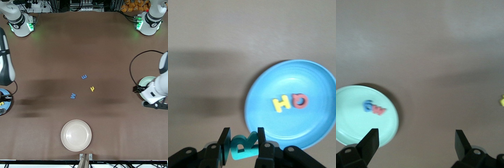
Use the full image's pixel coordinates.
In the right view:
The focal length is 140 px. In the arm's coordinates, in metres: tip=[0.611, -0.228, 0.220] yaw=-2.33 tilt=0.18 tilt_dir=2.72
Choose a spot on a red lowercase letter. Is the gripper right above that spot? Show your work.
Red lowercase letter: pixel (378, 110)
Where the gripper would land: (417, 87)
Error right in the image: about -0.111 m
Error up in the image: about -0.062 m
Image right, in the arm's axes = (cos(yaw), sin(yaw)) = (cos(-2.33), sin(-2.33)) = (-0.688, -0.725)
Image up, in the arm's axes = (-sin(yaw), cos(yaw)) = (0.725, -0.688)
Move = error right * image right + error up * image up = -0.111 * (-0.688, -0.725) + (-0.062) * (0.725, -0.688) = (0.031, 0.123) m
New position = tip + move = (0.611, -0.228) + (0.031, 0.123) = (0.642, -0.105) m
Length of the move = sqrt(0.031^2 + 0.123^2) = 0.127 m
Lined up (within 0.02 m)? 0.127 >= 0.02, so no
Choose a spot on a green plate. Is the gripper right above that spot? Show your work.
Green plate: pixel (345, 122)
Where the gripper would land: (417, 87)
Error right in the image: about -0.217 m
Error up in the image: about -0.101 m
Image right, in the arm's axes = (cos(yaw), sin(yaw)) = (cos(-2.33), sin(-2.33)) = (-0.688, -0.725)
Image up, in the arm's axes = (-sin(yaw), cos(yaw)) = (0.725, -0.688)
Move = error right * image right + error up * image up = -0.217 * (-0.688, -0.725) + (-0.101) * (0.725, -0.688) = (0.076, 0.227) m
New position = tip + move = (0.611, -0.228) + (0.076, 0.227) = (0.687, -0.001) m
Length of the move = sqrt(0.076^2 + 0.227^2) = 0.239 m
Lined up (within 0.02 m)? 0.239 >= 0.02, so no
